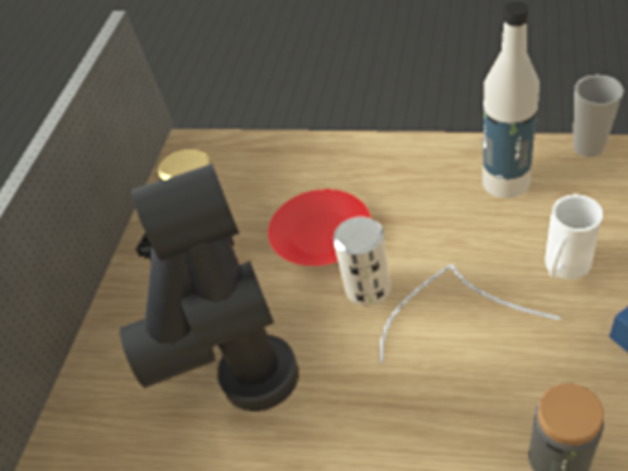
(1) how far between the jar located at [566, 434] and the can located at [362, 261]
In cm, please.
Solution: 34.8 centimeters
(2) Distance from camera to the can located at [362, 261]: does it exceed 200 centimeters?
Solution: no
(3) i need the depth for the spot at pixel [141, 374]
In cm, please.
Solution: 82.0 centimeters
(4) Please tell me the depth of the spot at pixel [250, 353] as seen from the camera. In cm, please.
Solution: 84.6 centimeters
